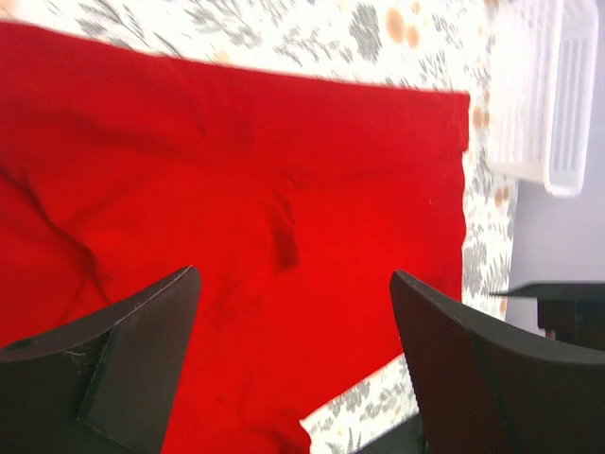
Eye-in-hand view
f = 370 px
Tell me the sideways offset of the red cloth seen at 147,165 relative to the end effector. Roughly 9.8 cm to the left for the red cloth seen at 147,165.
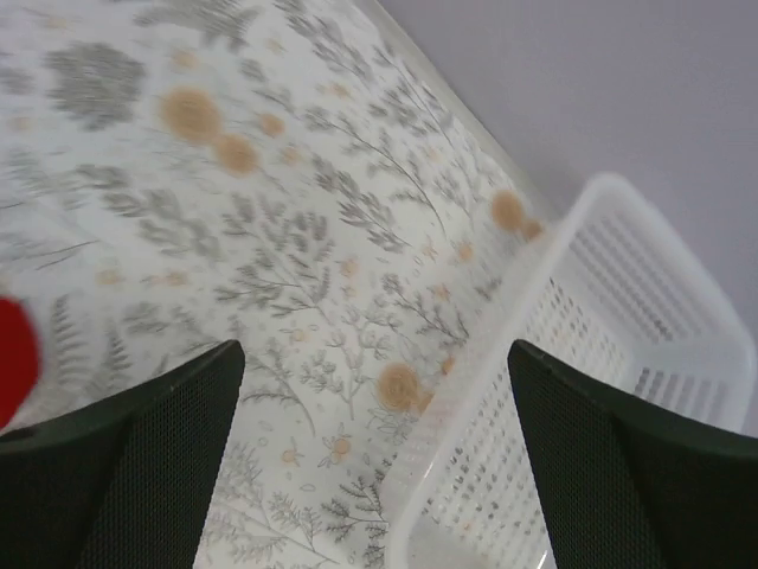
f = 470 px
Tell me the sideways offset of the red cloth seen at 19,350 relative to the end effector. Roughly 21.5 cm to the left for the red cloth seen at 19,350.
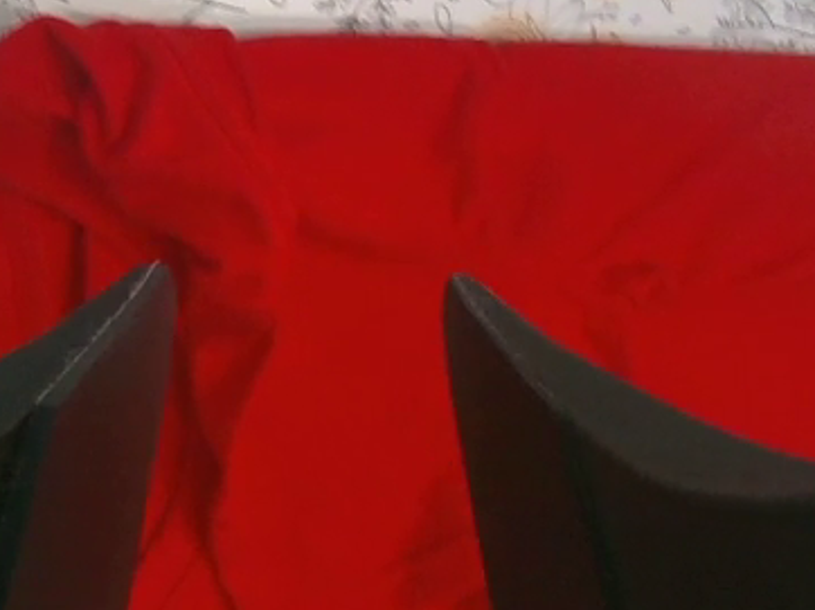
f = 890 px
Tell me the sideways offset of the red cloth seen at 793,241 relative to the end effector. Roughly 20.6 cm to the right for the red cloth seen at 793,241.
